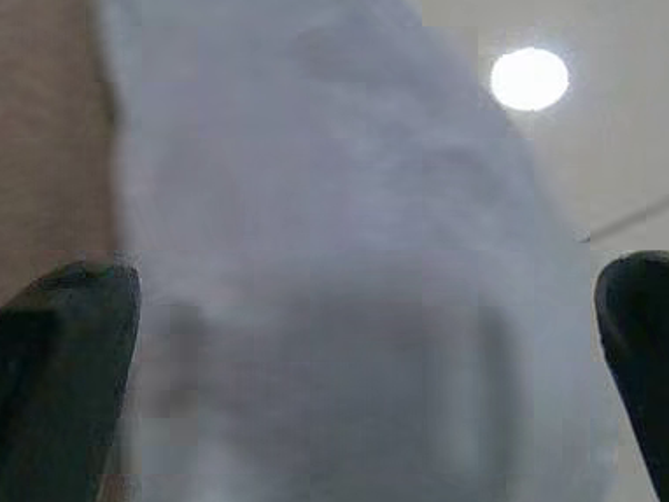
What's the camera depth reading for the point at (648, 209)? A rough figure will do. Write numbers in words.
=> Twenty-one inches
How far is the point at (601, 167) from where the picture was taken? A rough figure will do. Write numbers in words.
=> Twenty-two inches
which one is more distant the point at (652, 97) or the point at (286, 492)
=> The point at (652, 97)
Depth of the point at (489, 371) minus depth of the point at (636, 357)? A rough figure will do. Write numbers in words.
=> Three inches
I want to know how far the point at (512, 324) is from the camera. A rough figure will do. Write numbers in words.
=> Seven inches
